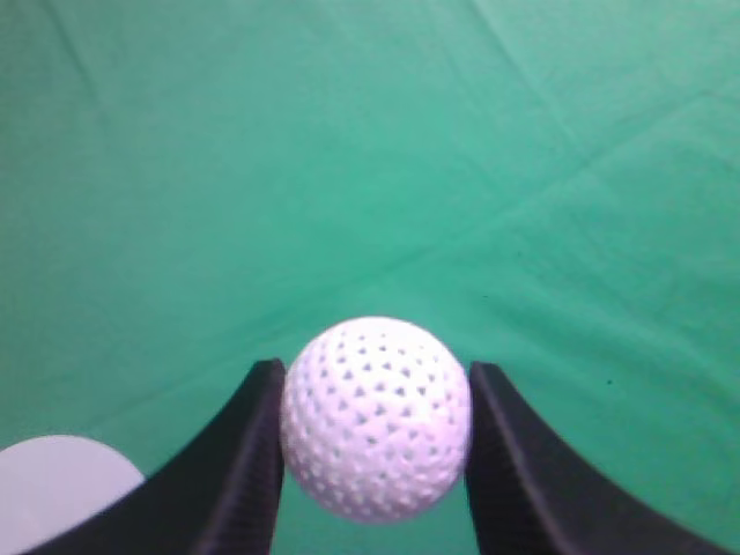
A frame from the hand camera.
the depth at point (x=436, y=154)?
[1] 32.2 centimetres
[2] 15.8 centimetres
[1]

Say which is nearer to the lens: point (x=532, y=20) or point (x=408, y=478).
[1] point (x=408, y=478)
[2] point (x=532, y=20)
[1]

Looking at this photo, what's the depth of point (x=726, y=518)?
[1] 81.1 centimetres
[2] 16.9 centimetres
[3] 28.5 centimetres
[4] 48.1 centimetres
[3]

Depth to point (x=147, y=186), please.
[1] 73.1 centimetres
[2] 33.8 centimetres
[2]

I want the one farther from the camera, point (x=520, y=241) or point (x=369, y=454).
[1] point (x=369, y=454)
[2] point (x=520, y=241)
[2]

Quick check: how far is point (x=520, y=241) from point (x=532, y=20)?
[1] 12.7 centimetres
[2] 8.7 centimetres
[1]

